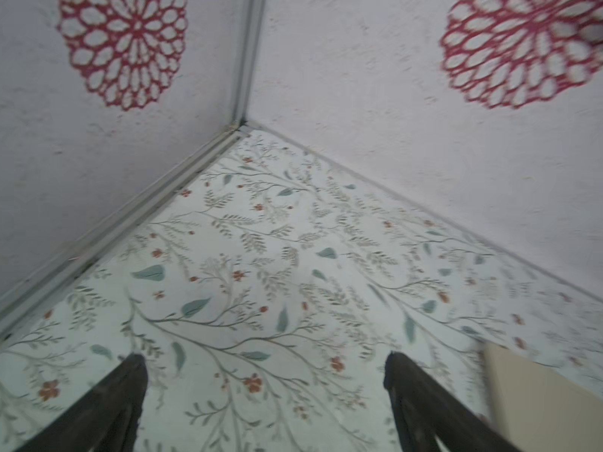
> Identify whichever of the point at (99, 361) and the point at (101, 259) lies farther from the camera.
the point at (101, 259)
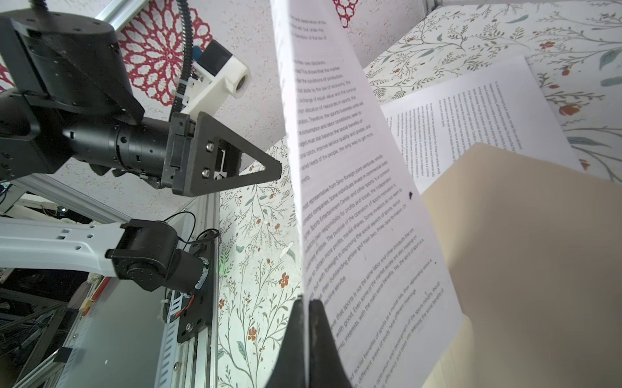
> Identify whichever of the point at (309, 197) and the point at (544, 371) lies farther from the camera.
the point at (544, 371)
